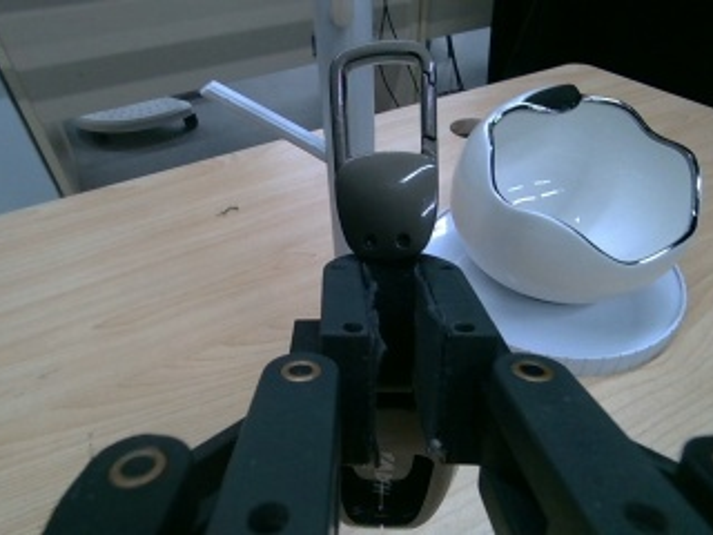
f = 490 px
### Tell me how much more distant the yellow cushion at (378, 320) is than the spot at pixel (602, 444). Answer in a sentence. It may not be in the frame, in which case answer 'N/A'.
N/A

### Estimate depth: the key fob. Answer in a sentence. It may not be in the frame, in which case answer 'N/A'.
The distance from the camera to the key fob is 110 millimetres.

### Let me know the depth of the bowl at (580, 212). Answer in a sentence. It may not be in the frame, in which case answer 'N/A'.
Measured from the camera, the bowl at (580, 212) is 334 millimetres away.

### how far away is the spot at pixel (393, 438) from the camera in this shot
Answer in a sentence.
The photo places the spot at pixel (393, 438) at a depth of 105 millimetres.

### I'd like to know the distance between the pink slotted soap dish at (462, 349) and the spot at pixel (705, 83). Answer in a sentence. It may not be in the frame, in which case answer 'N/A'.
N/A

